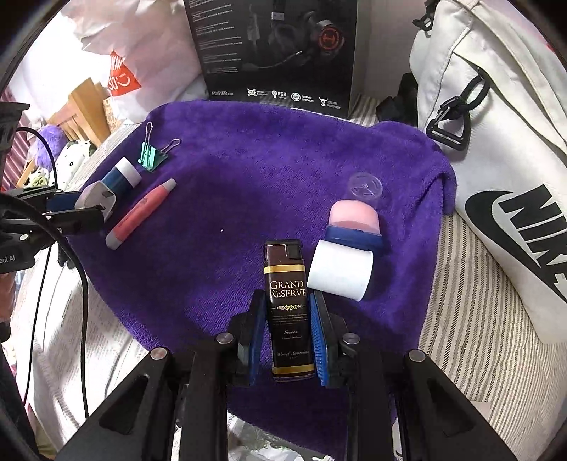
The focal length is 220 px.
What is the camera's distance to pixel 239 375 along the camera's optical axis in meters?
0.064

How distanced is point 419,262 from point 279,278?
80 millimetres

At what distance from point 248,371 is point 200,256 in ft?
0.330

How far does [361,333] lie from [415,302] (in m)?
0.037

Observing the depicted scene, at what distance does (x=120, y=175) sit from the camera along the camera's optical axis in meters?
0.163

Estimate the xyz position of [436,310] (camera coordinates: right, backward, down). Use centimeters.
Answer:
(10.4, -12.1, 4.8)

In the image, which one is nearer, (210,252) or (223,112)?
(210,252)

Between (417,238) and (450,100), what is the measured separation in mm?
94

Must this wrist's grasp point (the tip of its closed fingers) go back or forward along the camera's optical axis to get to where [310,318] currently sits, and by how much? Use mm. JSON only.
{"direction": "back", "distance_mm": 20}

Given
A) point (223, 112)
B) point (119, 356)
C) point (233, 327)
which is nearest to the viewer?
point (233, 327)

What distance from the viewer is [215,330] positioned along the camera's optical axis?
0.123 metres

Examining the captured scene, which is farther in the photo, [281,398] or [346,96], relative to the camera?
[346,96]

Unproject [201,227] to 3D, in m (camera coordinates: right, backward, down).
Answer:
(-0.066, -0.158, -0.010)

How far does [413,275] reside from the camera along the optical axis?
0.352ft

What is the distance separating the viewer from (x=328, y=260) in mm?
111

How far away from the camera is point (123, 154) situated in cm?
19.4

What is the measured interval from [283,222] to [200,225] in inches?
2.57

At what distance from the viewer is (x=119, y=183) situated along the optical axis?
16.4cm

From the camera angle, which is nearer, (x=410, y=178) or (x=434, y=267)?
(x=434, y=267)

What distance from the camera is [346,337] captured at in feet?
0.259

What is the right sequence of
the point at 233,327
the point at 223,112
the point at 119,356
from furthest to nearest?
1. the point at 223,112
2. the point at 119,356
3. the point at 233,327

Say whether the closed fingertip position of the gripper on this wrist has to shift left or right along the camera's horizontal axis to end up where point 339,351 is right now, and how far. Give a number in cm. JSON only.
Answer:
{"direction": "right", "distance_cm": 1.9}

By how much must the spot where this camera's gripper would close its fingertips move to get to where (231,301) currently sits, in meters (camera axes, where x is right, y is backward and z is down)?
(-0.037, -0.002, 0.002)

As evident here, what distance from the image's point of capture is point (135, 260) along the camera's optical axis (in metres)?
0.150

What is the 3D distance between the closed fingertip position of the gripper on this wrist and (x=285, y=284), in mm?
20

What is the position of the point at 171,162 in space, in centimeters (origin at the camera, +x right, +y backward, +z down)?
(-12.6, -20.0, -8.4)

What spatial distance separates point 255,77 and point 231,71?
0.122 feet
